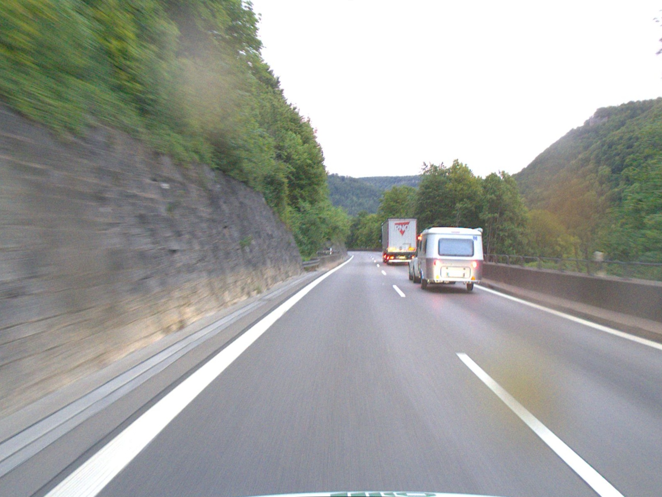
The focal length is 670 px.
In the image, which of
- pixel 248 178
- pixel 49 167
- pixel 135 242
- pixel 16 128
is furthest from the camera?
pixel 248 178

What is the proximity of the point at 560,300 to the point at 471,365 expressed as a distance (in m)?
11.0

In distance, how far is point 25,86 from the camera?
8.65 metres

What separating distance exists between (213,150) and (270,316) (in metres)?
8.44

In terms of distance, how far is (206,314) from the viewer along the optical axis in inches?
551

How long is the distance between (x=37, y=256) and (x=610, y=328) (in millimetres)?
10787

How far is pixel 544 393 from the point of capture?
7175mm

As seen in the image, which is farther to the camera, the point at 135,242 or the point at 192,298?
the point at 192,298

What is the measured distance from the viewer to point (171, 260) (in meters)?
12.9

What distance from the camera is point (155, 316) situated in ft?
36.0

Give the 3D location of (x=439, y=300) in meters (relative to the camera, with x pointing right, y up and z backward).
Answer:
(3.20, -1.46, -19.62)

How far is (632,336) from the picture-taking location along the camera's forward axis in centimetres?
1239

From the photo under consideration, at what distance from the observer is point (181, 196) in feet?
50.0

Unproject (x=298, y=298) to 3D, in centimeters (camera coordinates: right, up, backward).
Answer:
(-96, -138, -1946)

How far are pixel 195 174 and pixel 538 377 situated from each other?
12364mm

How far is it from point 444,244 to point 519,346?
12.3 meters

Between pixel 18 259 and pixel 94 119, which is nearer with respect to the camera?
pixel 18 259

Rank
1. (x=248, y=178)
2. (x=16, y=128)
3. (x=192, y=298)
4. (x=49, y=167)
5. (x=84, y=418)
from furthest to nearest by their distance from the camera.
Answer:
1. (x=248, y=178)
2. (x=192, y=298)
3. (x=49, y=167)
4. (x=16, y=128)
5. (x=84, y=418)

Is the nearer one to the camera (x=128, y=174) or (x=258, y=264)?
(x=128, y=174)

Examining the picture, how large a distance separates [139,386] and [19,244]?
1932 mm

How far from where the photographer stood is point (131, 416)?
238 inches

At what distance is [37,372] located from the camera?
6.74m

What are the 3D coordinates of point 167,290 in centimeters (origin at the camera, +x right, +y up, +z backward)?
(-291, -72, -1202)
